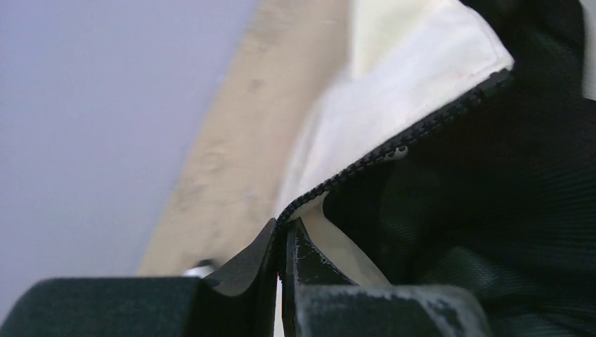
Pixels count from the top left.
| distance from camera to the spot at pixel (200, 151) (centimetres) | 46.8 |
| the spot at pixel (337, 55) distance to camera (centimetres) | 39.2 |
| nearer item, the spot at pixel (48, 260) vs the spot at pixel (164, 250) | spot at pixel (48, 260) |
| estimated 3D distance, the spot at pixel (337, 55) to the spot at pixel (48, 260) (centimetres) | 45.2 |
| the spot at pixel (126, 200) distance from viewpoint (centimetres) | 43.4 |
